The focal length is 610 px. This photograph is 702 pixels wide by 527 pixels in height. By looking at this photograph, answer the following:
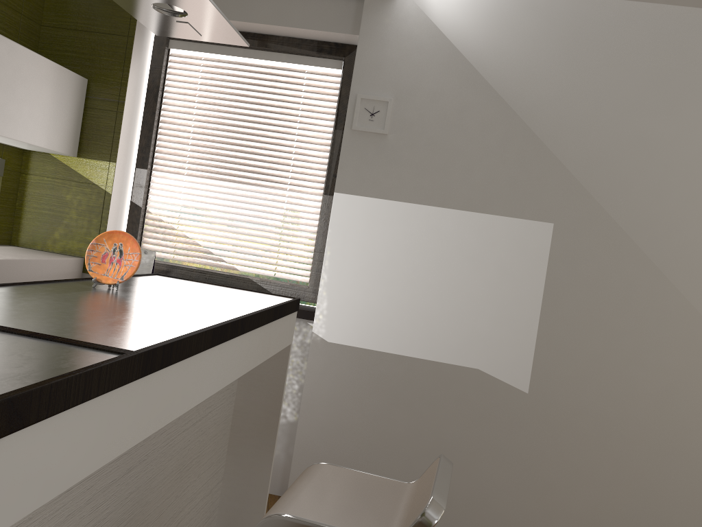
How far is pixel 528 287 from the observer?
2.98 metres

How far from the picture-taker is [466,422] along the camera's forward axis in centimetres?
303

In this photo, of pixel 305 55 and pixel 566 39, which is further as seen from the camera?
pixel 305 55

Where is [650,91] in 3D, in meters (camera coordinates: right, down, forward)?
(1.43, -0.82, 2.90)

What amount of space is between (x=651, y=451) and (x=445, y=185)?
63.8 inches

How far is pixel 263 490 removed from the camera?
2.61m

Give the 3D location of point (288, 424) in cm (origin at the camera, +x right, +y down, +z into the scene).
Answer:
(-34, 86, 326)

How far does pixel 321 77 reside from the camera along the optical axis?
575 inches

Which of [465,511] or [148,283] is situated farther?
[465,511]

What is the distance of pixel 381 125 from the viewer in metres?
3.04

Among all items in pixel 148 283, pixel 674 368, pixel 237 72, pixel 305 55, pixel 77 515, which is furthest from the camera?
pixel 237 72

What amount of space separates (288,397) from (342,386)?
0.34 metres

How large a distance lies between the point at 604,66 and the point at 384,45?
1069 mm

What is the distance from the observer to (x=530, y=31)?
2.96m

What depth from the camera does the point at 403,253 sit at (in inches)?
120

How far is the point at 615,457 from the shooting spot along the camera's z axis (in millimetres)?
2940

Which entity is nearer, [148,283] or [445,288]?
[148,283]

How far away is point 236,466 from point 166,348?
1519 mm

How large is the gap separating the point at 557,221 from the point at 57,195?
2.69 meters

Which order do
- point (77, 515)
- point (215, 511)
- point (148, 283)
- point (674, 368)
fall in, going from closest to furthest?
point (77, 515)
point (148, 283)
point (215, 511)
point (674, 368)

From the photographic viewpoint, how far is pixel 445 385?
3.04 metres

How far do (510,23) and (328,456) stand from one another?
2.35 m

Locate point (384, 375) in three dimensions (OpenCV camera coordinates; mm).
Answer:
(168, 567, 3077)
